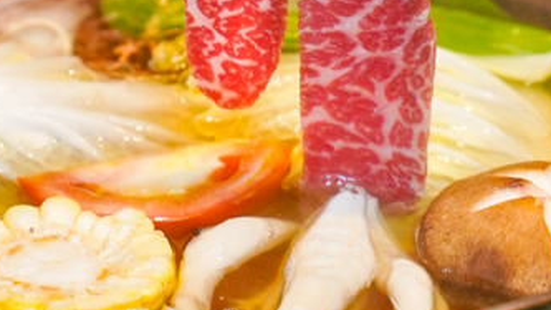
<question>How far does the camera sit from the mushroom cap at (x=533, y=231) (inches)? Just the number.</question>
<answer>17.0</answer>
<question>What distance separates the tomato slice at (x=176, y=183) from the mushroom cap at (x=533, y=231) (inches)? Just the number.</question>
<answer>3.2</answer>
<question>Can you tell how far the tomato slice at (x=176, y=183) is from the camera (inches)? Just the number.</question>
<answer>18.4</answer>
